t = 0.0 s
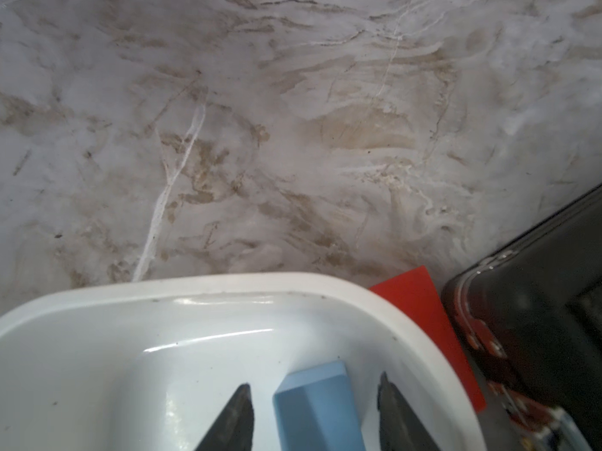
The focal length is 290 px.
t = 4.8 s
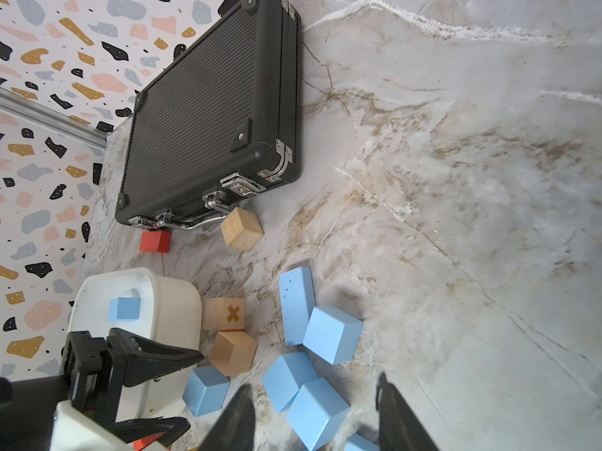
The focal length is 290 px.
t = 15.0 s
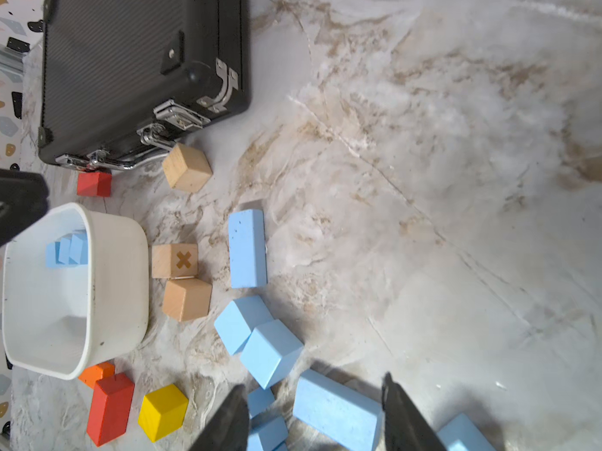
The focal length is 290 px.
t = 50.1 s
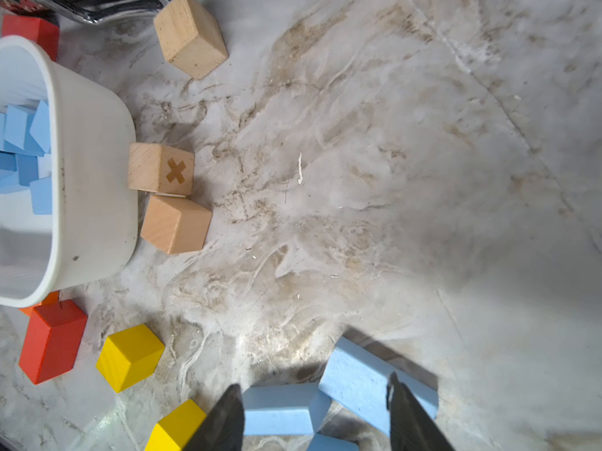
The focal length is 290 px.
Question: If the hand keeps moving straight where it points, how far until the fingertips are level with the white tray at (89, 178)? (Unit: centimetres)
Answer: Projected onto the approach axis, the distance from the fingertips to the white tray at (89, 178) comes to 12.0 cm.

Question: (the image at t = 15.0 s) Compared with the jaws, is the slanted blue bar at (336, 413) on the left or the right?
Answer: The lateral correction needed for the slanted blue bar at (336, 413) is to the right.

